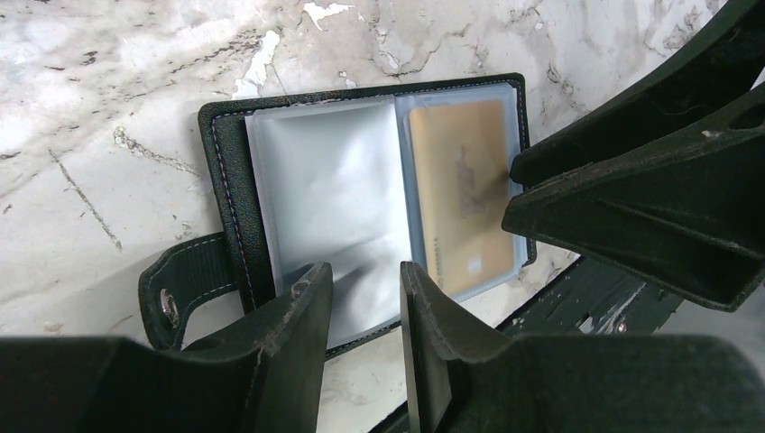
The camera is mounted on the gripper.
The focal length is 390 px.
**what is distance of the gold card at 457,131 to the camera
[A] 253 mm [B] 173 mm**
[B] 173 mm

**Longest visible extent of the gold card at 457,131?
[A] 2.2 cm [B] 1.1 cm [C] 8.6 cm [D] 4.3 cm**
[C] 8.6 cm

